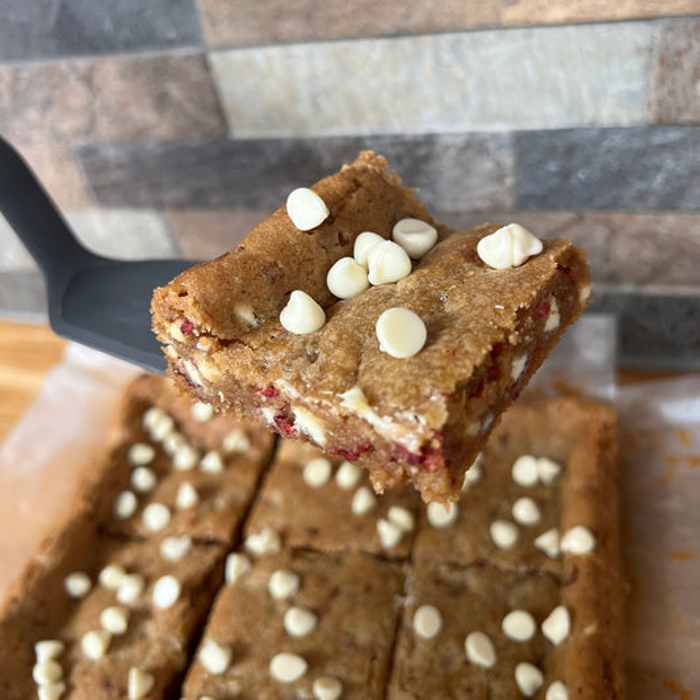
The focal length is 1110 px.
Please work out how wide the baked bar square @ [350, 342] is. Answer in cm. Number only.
6.7
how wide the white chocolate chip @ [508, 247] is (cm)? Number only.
0.9
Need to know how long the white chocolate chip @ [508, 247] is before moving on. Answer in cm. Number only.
1.3
